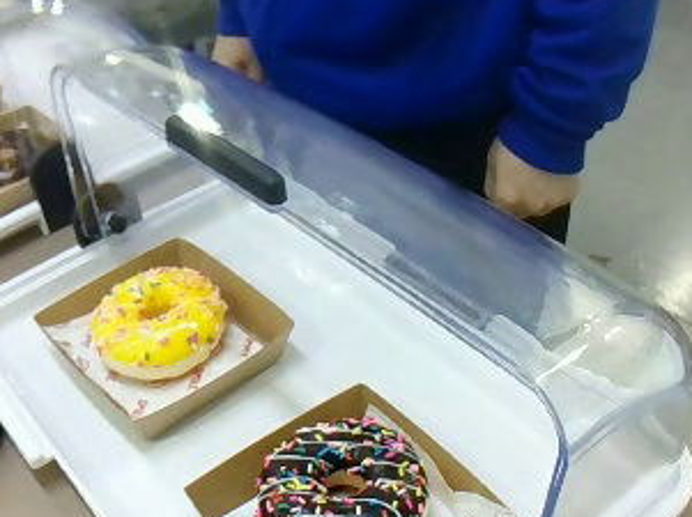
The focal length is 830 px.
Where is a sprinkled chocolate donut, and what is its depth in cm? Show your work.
Pixel: (341, 488)
Edges: (260, 492), (426, 492)
Size in pixels = 426 - 260 = 166 px
True size ~ 8.9 cm
Distance = focal length * true size / size in pixels = 830 * 8.9 / 166 = 44.5 cm
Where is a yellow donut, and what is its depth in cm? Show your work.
Pixel: (162, 320)
Edges: (99, 354), (218, 294)
Size in pixels = sqrt((218 - 99)**2 + (354 - 294)**2) = 133 px
True size ~ 9.0 cm
Distance = focal length * true size / size in pixels = 830 * 9.0 / 133 = 56.2 cm
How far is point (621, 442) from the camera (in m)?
0.322
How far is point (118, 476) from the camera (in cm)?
50.6
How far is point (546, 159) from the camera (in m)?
0.687
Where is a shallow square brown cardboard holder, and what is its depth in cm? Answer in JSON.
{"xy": [254, 313], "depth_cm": 56.3}
